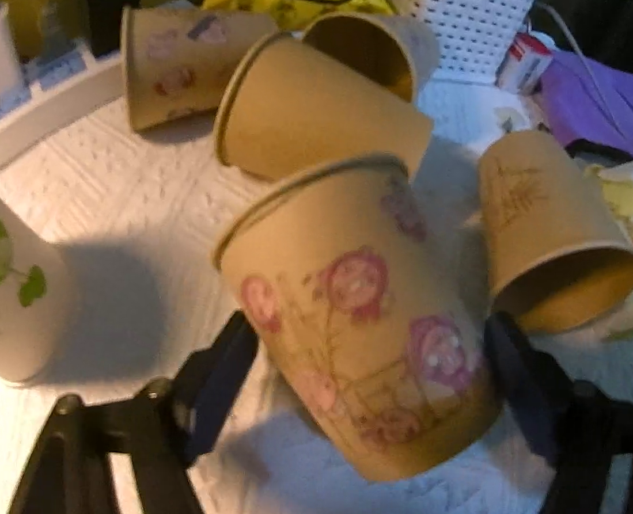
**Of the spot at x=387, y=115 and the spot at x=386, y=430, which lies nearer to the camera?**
the spot at x=386, y=430

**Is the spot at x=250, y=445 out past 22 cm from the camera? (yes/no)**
no

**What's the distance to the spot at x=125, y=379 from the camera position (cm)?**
11.9 cm

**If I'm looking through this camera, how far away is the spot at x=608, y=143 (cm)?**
19.2 cm

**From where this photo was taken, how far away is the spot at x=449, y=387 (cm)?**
7.9 cm

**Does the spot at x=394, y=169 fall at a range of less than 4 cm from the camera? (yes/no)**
no

